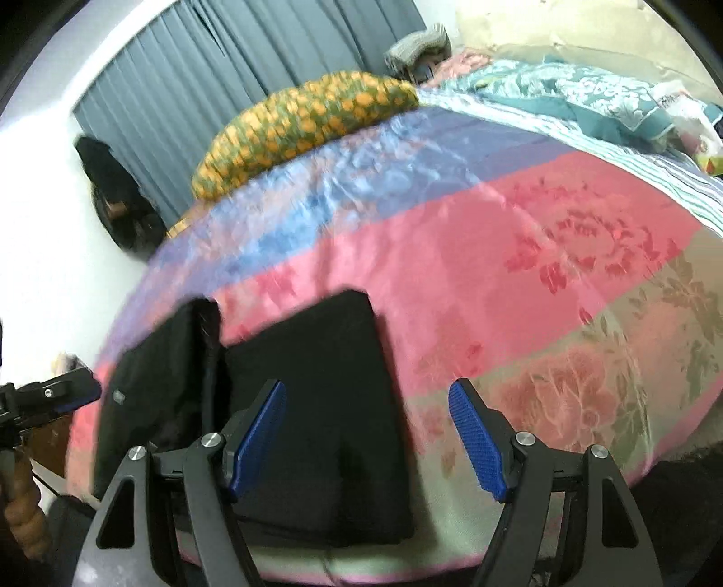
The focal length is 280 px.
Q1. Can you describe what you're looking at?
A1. Dark folded fabric lies on a bed with a colourful floral cover, with pillows and a curtain further back and gripper fingers in the foreground.

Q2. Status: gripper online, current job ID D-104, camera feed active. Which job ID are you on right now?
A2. D-104

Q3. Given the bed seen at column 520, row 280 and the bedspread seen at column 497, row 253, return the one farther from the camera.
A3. The bedspread

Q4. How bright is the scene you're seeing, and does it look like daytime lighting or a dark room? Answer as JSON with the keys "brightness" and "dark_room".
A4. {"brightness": "bright, with pale, washed-out areas on the wall", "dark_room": false}

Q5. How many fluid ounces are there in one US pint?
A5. 16 US fluid ounces

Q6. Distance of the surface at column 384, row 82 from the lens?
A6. 73.0 centimetres

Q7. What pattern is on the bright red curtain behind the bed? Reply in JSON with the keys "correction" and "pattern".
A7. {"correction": "The curtain is grey-blue, not bright red.", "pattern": "plain, with vertical folds"}

